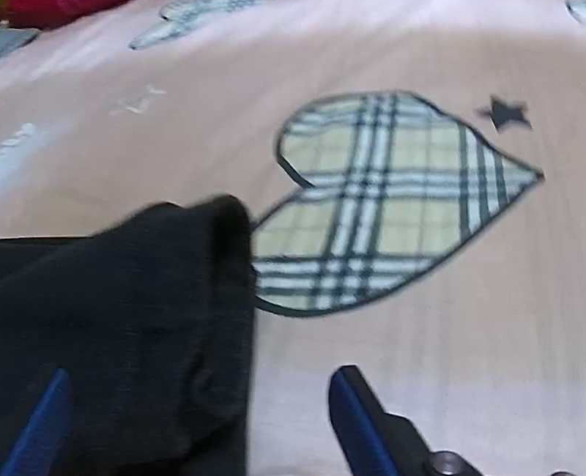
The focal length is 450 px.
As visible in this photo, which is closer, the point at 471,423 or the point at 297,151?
the point at 471,423

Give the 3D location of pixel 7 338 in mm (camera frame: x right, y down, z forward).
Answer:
(-121, 44, 162)

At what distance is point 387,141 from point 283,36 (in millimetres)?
225

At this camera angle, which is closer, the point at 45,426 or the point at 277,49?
the point at 45,426

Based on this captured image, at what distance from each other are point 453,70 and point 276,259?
240mm

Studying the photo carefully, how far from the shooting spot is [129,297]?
0.160m

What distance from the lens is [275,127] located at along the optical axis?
0.348 metres

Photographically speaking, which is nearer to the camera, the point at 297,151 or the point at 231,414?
the point at 231,414

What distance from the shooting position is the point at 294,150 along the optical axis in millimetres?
322

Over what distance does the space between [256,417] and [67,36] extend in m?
0.767

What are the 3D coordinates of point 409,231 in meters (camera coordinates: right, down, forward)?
(0.067, -0.004, 0.254)

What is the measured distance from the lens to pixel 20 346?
16.0 centimetres

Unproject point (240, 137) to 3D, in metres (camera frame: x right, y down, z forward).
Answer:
(-0.040, -0.079, 0.349)

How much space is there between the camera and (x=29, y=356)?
0.516ft

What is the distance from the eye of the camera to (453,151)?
29.2cm

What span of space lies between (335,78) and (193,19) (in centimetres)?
30.5

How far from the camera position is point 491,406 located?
0.571 feet

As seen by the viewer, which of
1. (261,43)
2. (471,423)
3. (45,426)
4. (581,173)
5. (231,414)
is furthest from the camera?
(261,43)

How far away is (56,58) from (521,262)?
0.696 m

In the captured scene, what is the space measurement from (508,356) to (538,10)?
434 mm

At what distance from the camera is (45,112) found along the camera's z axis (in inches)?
18.95

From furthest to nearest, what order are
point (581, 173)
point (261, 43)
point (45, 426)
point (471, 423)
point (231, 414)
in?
point (261, 43), point (581, 173), point (471, 423), point (231, 414), point (45, 426)

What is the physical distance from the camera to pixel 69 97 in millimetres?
490
